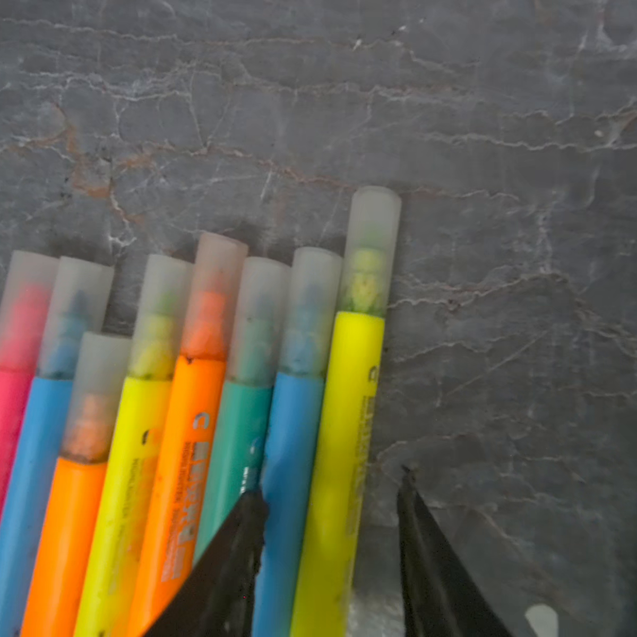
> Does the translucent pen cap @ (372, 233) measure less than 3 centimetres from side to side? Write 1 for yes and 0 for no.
1
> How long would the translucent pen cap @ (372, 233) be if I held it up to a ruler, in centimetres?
3.7 centimetres end to end.
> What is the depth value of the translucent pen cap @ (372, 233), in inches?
The depth is 4.3 inches.
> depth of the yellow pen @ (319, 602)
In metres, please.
0.099 metres from the camera.
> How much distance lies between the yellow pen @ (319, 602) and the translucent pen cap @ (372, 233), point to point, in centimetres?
About 9.9 centimetres.
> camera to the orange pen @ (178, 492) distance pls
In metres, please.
Around 0.103 metres.
